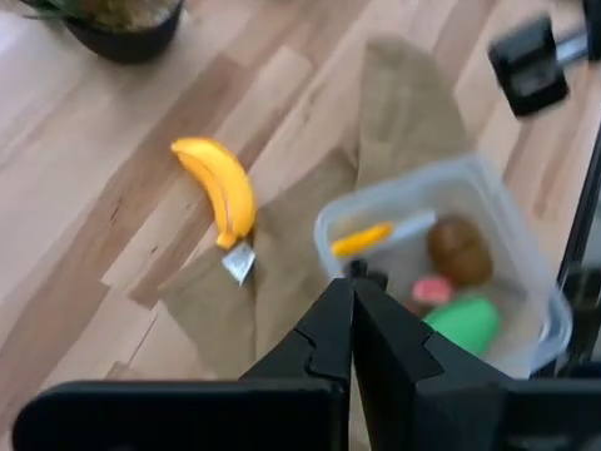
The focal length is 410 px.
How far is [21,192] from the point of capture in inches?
12.50

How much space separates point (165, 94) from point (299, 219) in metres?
0.164

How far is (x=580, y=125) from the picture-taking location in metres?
0.477

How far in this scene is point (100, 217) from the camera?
32.5 centimetres

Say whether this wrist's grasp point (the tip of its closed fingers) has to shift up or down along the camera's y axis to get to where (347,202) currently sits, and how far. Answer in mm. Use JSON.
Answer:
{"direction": "up", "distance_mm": 37}

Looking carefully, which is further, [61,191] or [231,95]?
[231,95]

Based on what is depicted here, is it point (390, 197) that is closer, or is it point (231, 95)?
point (390, 197)

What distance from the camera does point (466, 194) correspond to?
1.147 feet

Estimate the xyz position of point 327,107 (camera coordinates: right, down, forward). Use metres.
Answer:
(0.027, -0.117, 0.401)

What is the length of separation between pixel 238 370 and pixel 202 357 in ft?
0.095

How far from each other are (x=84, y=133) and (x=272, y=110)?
0.161 meters

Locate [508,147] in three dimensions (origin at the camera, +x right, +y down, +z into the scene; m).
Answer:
(0.232, -0.087, 0.439)

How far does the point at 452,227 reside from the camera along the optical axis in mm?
341

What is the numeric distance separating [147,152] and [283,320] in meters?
0.181

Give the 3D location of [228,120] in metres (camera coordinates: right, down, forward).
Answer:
(-0.065, -0.095, 0.373)

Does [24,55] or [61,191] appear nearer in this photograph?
[61,191]

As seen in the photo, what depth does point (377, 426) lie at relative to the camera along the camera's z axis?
0.078 metres

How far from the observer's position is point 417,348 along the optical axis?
0.066 m

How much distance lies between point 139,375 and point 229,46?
0.992 ft

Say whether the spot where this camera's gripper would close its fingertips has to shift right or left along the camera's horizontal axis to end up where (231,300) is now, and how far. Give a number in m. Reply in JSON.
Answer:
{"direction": "left", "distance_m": 0.070}

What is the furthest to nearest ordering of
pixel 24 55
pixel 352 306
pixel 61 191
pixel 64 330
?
1. pixel 24 55
2. pixel 61 191
3. pixel 64 330
4. pixel 352 306

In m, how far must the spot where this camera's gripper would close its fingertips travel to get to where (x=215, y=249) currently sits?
0.242

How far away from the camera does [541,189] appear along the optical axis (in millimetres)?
432

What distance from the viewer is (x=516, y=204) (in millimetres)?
418

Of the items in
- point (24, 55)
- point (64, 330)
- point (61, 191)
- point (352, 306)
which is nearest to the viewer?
point (352, 306)

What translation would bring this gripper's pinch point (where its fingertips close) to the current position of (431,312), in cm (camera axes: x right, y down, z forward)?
(9.5, 5.3, 22.8)

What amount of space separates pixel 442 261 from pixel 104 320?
0.270m
